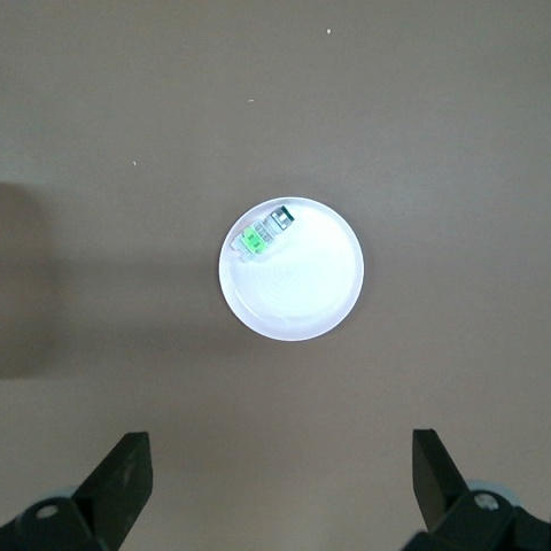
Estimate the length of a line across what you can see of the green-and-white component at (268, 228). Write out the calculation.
True span ≈ 7.7 cm
Edge pixels: (241, 252), (288, 211)
Apparent span = √((288 − 241)² + (252 − 211)²) = 62 px
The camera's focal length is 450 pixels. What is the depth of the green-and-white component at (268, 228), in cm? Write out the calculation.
Distance from the camera = focal length × true span / apparent span = 450 × 7.7 / 62 = 55.9 cm
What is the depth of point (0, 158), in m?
0.554
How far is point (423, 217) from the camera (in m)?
0.580
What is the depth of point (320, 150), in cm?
56.6
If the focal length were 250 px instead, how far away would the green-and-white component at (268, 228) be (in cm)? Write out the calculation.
Distance from the camera = focal length × true span / apparent span = 250 × 7.7 / 62 = 31.0 cm
